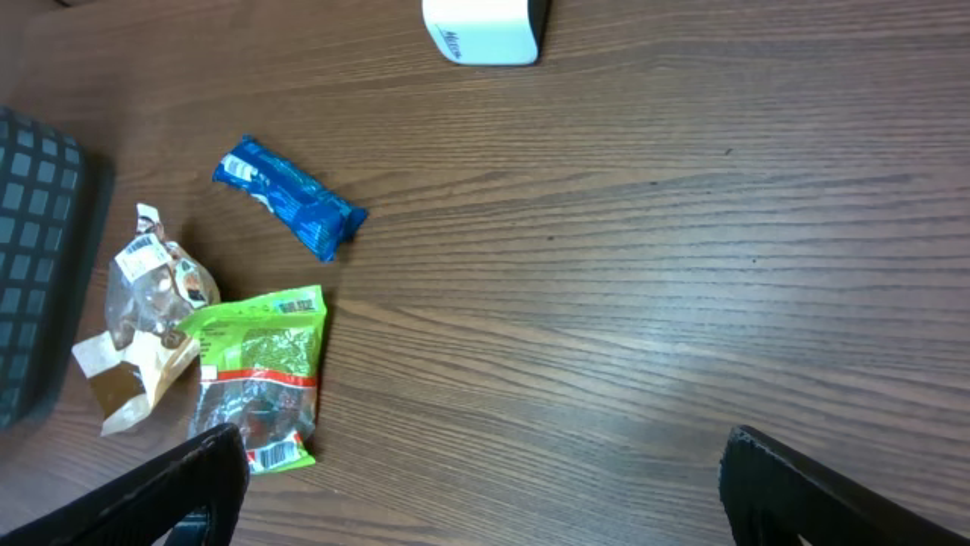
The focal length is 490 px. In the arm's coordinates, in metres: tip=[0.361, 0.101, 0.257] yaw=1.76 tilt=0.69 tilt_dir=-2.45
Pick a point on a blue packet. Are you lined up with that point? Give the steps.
Blue packet: at (322, 219)
Where the gripper would land if it went straight down: (625, 381)
Error right in the picture ~ -0.249 m
Error up in the picture ~ 0.132 m
Picture right, in the arm's axes = (cos(yaw), sin(yaw)) = (cos(1.76), sin(1.76)) = (-0.188, 0.982)
Picture up, in the arm's axes = (-sin(yaw), cos(yaw)) = (-0.982, -0.188)
Move = error right * picture right + error up * picture up = -0.249 * (-0.188, 0.982) + 0.132 * (-0.982, -0.188) = (-0.083, -0.269) m
Target = tip + move = (0.361, 0.101) + (-0.083, -0.269) = (0.278, -0.168) m
Length of the move = sqrt((-0.083)**2 + (-0.269)**2) = 0.282 m
Lined up (within 0.02 m)? 0.282 >= 0.02, so no
